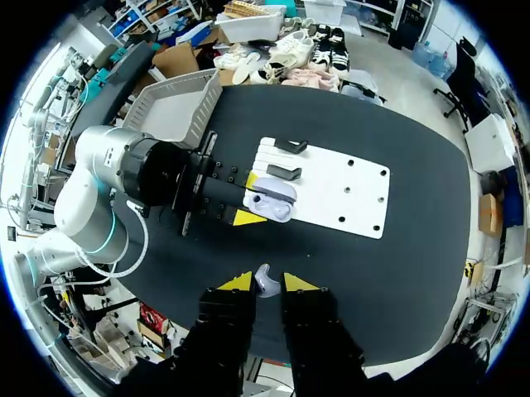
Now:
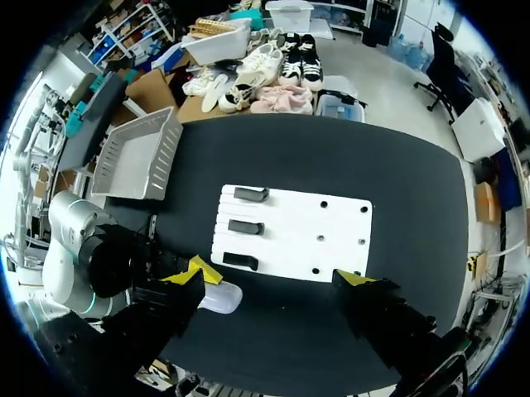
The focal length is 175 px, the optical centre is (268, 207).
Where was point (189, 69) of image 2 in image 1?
[216, 46]
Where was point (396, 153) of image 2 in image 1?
[411, 135]
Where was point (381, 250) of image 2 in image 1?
[396, 211]
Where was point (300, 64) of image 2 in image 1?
[329, 53]
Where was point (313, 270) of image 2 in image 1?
[340, 218]
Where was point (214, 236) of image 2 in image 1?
[251, 180]
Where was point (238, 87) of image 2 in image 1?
[271, 64]
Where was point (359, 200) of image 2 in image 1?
[380, 165]
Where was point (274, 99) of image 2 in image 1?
[304, 80]
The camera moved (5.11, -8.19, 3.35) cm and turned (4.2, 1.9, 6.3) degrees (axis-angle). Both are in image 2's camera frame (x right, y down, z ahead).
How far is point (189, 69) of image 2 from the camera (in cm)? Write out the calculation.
Match in image 1: (216, 46)
Lens distortion: too large to triangulate
Estimated depth ≈ 121.8 cm
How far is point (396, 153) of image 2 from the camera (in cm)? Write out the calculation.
Match in image 1: (411, 135)
Lens distortion: too large to triangulate
Estimated depth ≈ 31.5 cm
